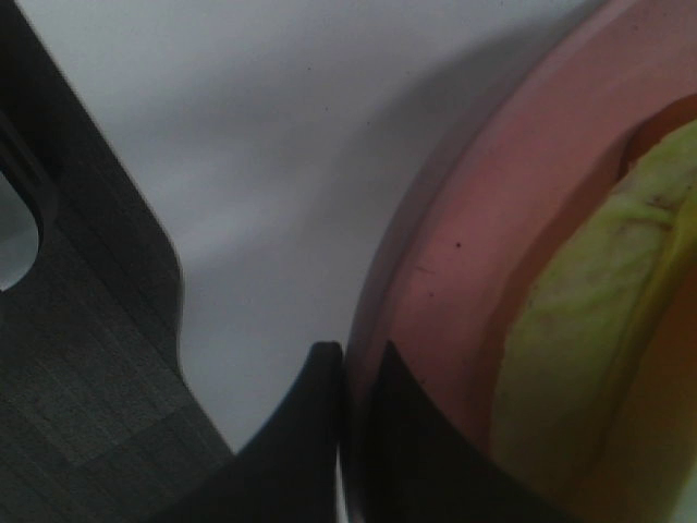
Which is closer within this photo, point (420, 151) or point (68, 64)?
point (68, 64)

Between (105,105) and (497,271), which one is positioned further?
(105,105)

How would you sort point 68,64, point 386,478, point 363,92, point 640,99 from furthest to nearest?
point 363,92 → point 68,64 → point 640,99 → point 386,478

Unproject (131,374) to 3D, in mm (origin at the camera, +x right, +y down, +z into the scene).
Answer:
(-431, 264, 1088)

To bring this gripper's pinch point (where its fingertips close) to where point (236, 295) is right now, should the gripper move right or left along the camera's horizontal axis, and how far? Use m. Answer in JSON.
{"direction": "left", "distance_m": 0.044}

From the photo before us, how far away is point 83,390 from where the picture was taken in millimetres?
1068

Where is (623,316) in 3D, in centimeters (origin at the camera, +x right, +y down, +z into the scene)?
(6.5, 1.8, 13.0)

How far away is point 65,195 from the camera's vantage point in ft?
3.06

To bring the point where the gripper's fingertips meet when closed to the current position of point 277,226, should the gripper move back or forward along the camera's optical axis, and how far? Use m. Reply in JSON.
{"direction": "forward", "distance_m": 0.086}

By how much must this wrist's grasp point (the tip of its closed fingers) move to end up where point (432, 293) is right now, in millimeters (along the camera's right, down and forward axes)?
(18, -20, 0)

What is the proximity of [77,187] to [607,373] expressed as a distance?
38.00 inches

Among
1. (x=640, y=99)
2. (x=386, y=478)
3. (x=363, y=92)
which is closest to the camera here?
(x=386, y=478)

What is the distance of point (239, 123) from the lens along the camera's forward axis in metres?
0.19

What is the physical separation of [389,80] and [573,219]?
0.10m

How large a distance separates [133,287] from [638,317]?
3.337 feet

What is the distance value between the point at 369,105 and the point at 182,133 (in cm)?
6.7

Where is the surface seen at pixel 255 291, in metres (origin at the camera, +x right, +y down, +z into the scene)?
(-0.037, 0.020, 0.213)

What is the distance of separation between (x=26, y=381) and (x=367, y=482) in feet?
3.70

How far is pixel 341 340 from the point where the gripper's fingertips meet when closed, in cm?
11.5

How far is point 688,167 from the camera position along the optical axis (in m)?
0.12

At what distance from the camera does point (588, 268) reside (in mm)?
127

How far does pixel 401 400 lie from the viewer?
0.294 feet

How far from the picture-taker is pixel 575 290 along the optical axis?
12.8 cm

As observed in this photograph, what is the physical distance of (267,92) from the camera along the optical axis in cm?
18.8

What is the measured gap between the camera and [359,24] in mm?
190

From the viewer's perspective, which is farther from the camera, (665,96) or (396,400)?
(665,96)

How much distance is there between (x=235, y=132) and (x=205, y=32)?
33mm
